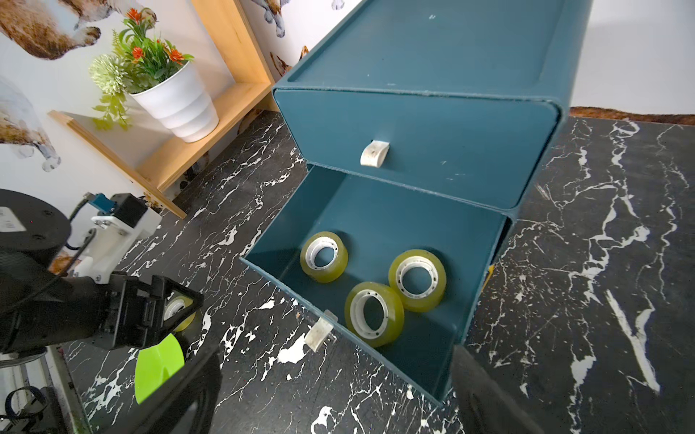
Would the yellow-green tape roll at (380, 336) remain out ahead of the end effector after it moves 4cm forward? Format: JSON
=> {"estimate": true}
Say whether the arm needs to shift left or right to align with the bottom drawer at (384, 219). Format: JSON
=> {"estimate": "right"}
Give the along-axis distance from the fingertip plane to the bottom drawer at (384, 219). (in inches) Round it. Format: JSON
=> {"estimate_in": 7}
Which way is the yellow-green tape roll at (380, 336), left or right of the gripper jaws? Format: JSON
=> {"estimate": "right"}
